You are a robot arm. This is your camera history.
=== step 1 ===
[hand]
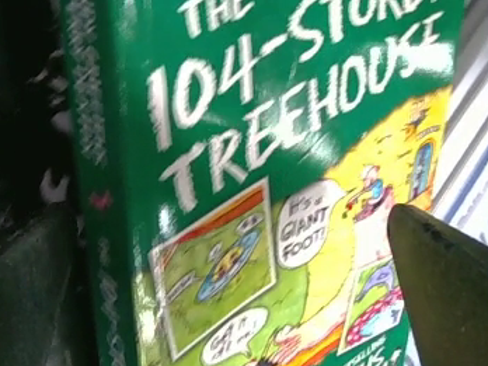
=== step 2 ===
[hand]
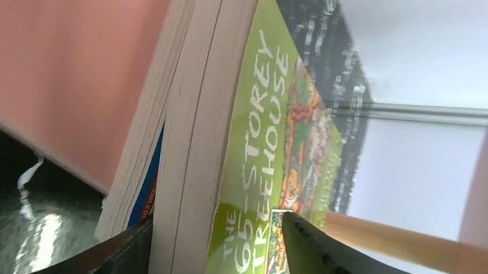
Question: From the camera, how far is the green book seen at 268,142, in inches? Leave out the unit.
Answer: 5.9

